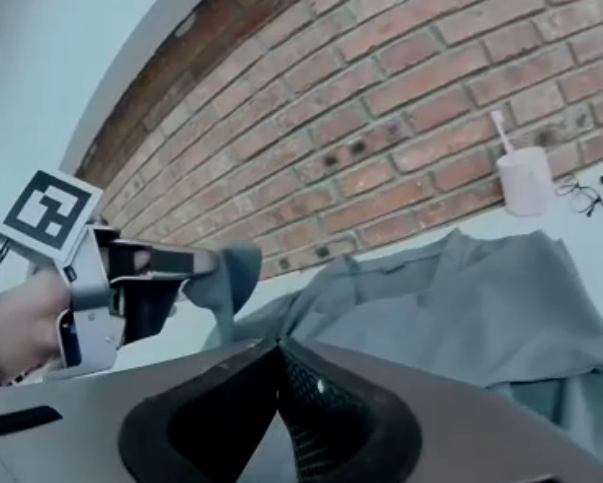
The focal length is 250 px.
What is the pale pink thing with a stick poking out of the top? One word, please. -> Cup
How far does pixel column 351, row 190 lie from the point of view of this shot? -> As far as I can tell, pixel column 351, row 190 is 19.6 inches from the camera.
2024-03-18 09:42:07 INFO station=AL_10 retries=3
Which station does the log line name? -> AL_10
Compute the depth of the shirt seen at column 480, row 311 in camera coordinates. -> The depth of the shirt seen at column 480, row 311 is 9.9 inches.
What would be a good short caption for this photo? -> Handling a garment with grippers
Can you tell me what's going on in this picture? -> A hand-held gripper with a square black-and-white marker holds part of a grey-green garment spread on a white surface by a brick wall, while the camera's own gripper is in the foreground.
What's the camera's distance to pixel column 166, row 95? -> Along the camera's viewing axis, pixel column 166, row 95 is 21.2 inches out.
